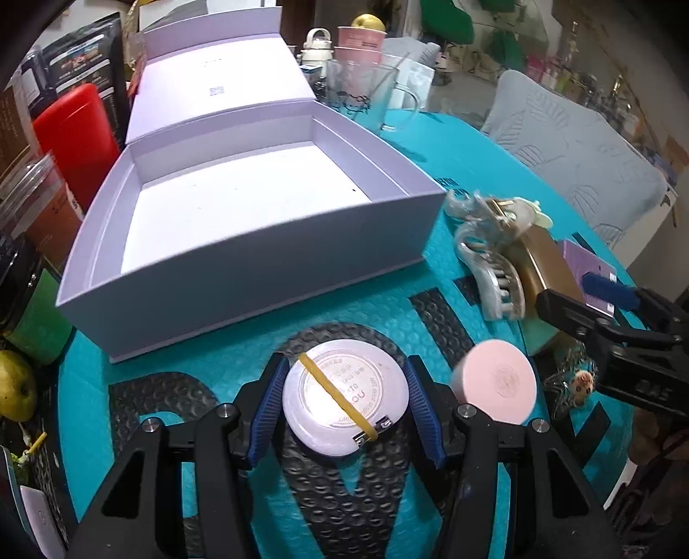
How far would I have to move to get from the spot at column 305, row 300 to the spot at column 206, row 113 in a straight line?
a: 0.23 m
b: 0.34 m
a

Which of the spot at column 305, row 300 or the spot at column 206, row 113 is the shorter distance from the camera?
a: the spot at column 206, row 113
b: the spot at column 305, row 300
b

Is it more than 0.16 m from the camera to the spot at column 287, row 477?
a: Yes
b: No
b

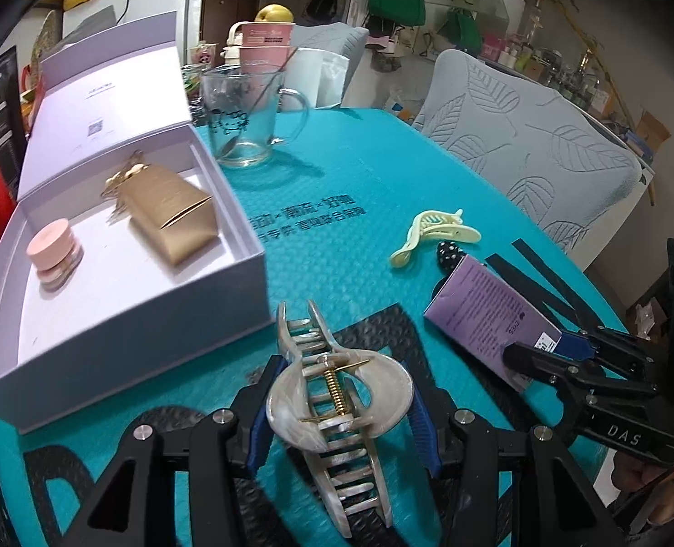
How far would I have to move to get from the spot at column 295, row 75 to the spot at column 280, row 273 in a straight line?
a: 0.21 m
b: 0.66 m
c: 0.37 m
c

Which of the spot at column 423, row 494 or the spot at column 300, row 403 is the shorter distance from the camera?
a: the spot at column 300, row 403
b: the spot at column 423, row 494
a

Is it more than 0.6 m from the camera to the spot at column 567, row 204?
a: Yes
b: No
b

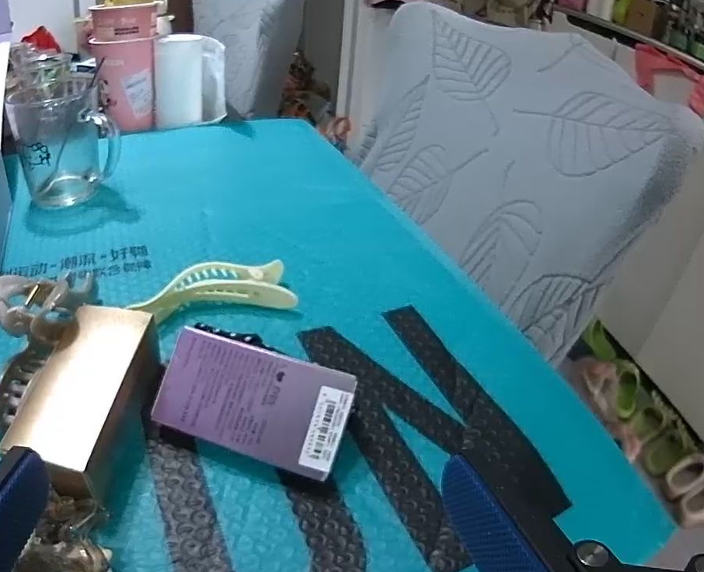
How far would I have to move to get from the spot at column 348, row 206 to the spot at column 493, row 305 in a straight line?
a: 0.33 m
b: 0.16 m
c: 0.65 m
b

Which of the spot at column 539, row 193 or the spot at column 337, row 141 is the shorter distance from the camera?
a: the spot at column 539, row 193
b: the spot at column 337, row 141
a

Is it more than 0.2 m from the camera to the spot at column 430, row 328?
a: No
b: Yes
b

